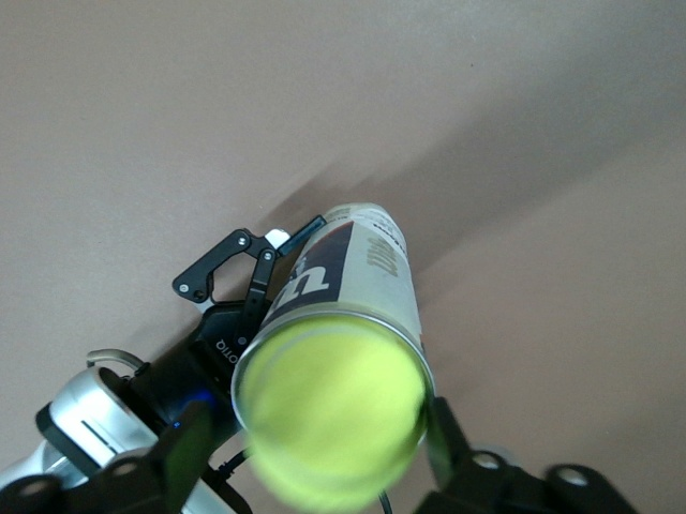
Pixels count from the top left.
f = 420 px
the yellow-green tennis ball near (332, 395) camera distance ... 13.6 centimeters.
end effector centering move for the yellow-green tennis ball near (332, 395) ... Right by 0.6 centimeters, up by 1.8 centimeters.
